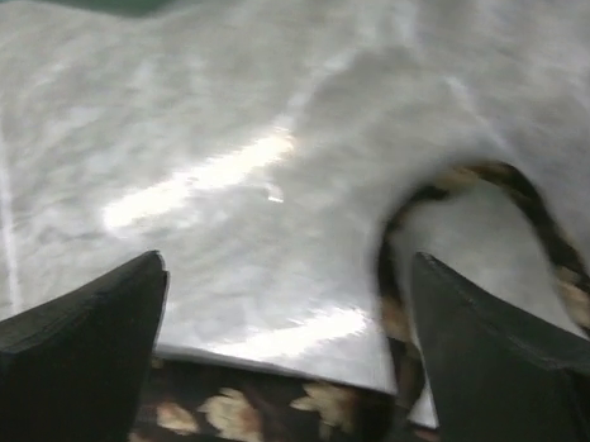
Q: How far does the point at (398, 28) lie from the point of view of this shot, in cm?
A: The depth is 20.0 cm.
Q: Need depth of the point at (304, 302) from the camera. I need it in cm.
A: Its depth is about 23.5 cm.
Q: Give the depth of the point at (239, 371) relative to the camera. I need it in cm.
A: Its depth is about 24.5 cm.
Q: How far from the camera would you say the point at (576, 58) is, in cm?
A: 18.5 cm or so.
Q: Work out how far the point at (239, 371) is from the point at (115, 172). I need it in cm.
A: Around 11.6 cm, point to point.
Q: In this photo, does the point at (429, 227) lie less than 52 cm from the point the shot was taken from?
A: yes
